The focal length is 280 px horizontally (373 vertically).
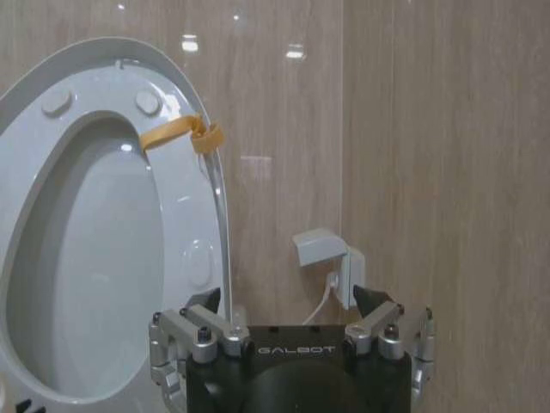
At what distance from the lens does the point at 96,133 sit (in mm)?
424

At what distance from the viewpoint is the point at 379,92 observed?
61.6cm

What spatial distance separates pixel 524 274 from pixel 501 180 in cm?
8.3

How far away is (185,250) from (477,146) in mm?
397

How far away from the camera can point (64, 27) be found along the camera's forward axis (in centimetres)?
64.2

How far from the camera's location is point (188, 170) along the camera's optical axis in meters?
0.399

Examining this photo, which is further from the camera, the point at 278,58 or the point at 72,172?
the point at 278,58

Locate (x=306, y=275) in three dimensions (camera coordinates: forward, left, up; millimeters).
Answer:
(721, -72, -128)

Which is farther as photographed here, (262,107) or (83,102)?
(262,107)

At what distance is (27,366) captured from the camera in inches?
14.31

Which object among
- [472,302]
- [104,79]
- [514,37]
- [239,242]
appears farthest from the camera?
[239,242]

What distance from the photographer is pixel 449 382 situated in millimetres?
411

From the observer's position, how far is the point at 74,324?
40.3 centimetres

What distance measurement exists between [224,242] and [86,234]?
8.82 inches

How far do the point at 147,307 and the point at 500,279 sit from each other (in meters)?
0.474

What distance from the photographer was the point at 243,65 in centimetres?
72.1

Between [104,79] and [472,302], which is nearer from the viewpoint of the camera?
[472,302]

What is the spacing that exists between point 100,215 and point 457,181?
1.745 feet

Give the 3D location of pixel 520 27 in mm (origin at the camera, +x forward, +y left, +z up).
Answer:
(304, -265, 150)

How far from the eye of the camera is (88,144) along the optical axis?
1.384 feet

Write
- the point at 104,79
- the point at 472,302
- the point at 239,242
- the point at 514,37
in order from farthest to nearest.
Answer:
the point at 239,242 → the point at 104,79 → the point at 472,302 → the point at 514,37

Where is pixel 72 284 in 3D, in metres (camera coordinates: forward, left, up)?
(0.411, 0.309, -0.084)

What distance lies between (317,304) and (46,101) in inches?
24.49
